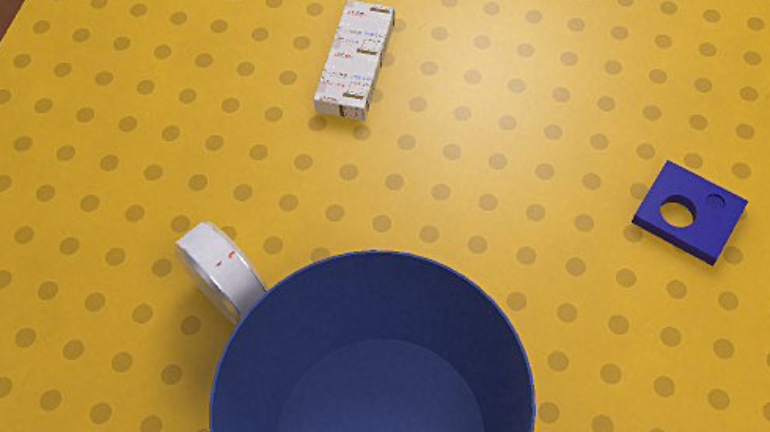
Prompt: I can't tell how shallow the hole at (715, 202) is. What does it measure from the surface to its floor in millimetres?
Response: 4

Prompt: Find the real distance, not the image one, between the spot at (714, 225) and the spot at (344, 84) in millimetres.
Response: 350

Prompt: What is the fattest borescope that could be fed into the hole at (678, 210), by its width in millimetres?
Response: 31

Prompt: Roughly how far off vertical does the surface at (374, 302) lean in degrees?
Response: 17

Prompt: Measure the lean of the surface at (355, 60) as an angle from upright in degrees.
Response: 90

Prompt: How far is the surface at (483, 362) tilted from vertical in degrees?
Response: 20

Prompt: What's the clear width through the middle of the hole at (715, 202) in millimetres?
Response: 17

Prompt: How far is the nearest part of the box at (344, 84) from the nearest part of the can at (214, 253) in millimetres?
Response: 160

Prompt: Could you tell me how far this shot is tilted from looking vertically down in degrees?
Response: 27

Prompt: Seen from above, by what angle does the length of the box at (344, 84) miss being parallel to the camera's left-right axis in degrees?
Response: 76

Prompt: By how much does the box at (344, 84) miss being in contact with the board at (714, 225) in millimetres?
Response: 257

